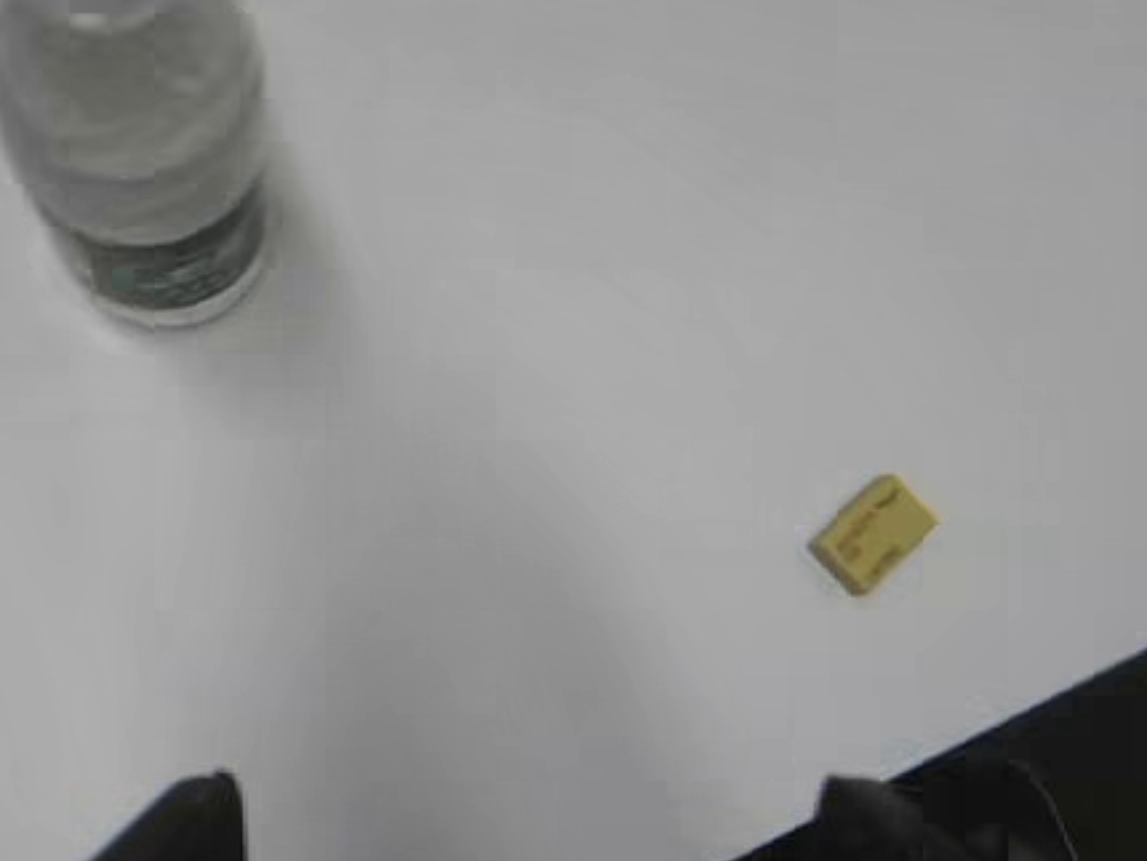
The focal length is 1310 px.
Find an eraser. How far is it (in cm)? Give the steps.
Location: (873, 531)
Edges: (832, 575), (913, 494)
Apparent size = sqrt((913 - 832)^2 + (575 - 494)^2) = 115 px
True size: about 3.4 cm
Distance from the camera = focal length * true size / apparent size = 1310 * 3.4 / 115 = 38.7 cm
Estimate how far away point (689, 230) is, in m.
0.400
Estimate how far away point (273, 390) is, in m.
0.376
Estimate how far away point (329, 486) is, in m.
0.375
